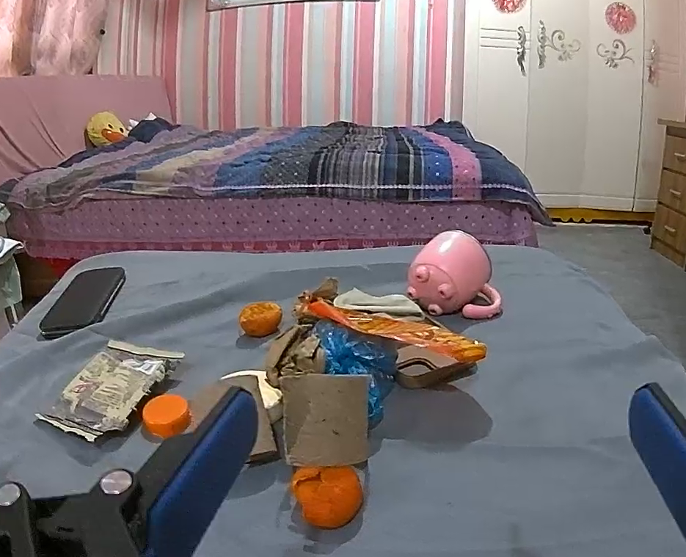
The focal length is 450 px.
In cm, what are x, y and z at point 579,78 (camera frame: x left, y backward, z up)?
(-141.2, -230.5, 124.6)

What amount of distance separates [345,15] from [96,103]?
1.839 m

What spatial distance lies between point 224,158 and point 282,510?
1.522 meters

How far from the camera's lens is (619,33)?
2.148 m

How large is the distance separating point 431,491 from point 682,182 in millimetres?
2294

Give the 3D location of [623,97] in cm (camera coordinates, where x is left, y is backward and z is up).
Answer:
(-173.1, -229.5, 115.7)

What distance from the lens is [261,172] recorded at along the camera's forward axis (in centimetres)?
141.9

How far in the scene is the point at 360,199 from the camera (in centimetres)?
134.6

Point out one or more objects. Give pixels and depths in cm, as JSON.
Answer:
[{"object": "orange wrapper", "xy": [400, 329], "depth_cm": 33.9}]

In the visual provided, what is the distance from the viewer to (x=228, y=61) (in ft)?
10.230

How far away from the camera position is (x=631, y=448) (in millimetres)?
250

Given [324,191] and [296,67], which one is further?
[296,67]

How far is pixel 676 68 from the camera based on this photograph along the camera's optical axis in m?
2.143

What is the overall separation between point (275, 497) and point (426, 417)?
126mm

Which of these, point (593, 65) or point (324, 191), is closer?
point (324, 191)

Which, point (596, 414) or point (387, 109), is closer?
point (596, 414)

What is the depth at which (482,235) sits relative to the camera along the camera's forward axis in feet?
4.347

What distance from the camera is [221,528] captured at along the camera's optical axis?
232 mm
